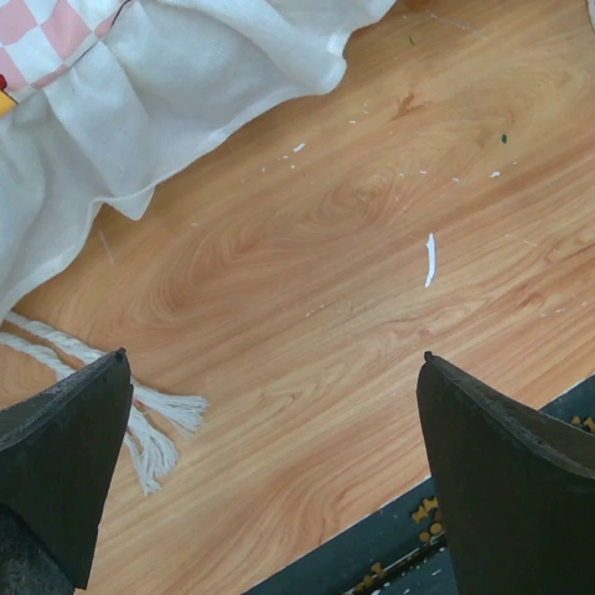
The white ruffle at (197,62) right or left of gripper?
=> left
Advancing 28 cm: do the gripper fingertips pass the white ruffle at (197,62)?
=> yes
